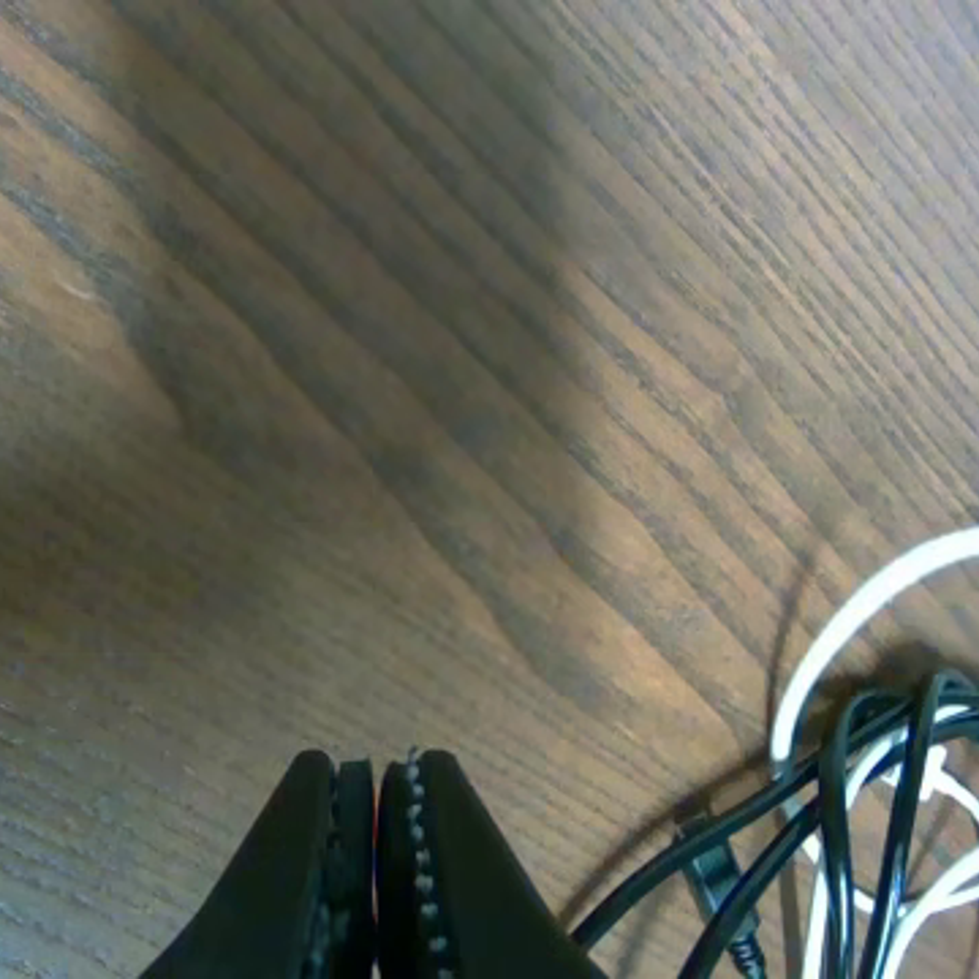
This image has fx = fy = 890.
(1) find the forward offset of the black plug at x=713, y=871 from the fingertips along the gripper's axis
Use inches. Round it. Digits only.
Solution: 2
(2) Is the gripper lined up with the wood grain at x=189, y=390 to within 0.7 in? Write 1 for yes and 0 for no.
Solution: 0
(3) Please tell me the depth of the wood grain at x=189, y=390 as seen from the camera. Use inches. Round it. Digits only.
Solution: 6
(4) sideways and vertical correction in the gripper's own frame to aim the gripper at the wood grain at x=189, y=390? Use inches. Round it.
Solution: 1 to the left, 1 up
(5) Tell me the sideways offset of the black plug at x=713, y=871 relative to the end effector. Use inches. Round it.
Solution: 3 to the right
